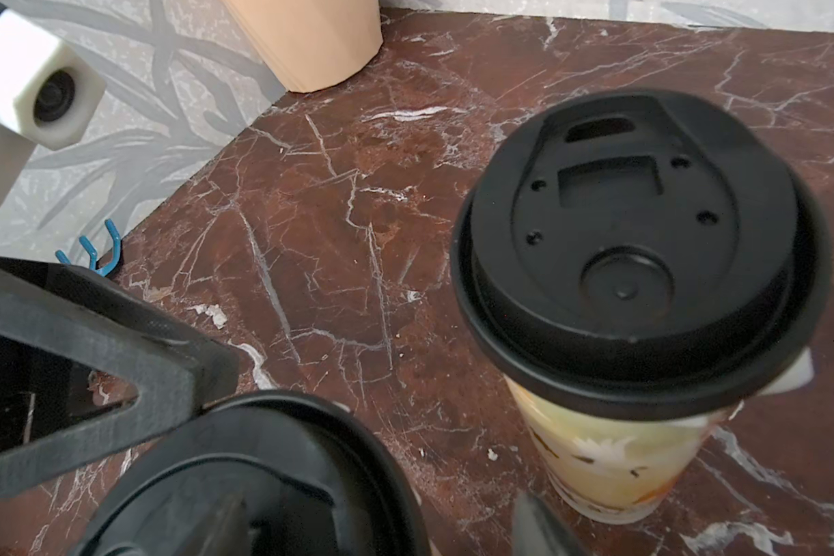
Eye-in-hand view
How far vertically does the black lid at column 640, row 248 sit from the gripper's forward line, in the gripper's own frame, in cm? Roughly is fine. 4 centimeters up
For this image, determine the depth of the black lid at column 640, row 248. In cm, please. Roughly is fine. ~11 centimeters
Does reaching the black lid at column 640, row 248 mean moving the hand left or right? right
